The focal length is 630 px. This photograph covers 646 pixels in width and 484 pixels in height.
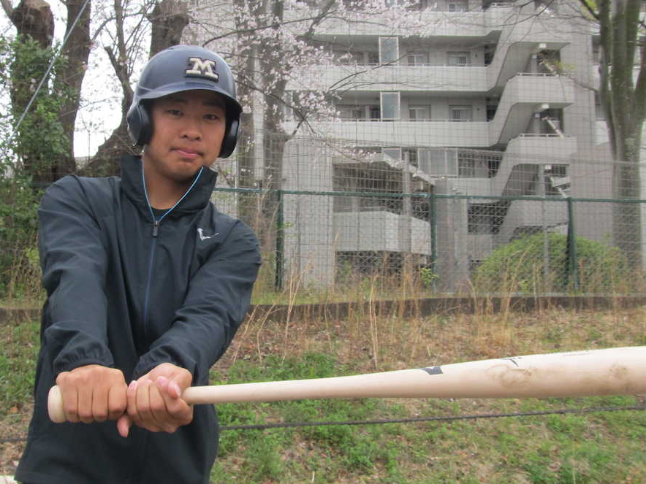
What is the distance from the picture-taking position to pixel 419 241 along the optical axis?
9.27 m

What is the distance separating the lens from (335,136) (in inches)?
707

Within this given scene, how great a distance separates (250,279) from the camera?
1.98m

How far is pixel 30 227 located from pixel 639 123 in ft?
33.8

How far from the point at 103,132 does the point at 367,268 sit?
5.52 metres

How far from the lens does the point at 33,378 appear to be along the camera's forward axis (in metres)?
5.22

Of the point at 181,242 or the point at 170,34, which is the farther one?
the point at 170,34

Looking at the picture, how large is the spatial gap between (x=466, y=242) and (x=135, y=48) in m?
6.32

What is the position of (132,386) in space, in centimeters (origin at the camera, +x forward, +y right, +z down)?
(146, -44, 34)

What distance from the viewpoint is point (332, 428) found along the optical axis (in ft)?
15.6

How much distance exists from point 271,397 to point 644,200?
34.5ft

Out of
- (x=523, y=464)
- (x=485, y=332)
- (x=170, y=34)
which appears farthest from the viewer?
(x=170, y=34)

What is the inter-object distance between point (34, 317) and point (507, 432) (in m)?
4.86

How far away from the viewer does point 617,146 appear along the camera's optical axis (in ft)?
37.5

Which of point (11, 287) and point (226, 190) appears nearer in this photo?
point (11, 287)

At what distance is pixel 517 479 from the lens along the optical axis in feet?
14.4

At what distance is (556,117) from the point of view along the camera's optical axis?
27.2m

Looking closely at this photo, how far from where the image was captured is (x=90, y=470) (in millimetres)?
1658

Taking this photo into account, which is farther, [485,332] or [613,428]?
[485,332]

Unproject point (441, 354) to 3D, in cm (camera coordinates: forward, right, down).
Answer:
(638, 121, 115)

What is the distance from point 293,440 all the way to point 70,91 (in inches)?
254

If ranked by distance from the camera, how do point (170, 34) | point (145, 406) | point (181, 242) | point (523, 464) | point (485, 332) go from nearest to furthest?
1. point (145, 406)
2. point (181, 242)
3. point (523, 464)
4. point (485, 332)
5. point (170, 34)

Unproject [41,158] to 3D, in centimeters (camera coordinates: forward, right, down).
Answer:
(841, -379, -113)
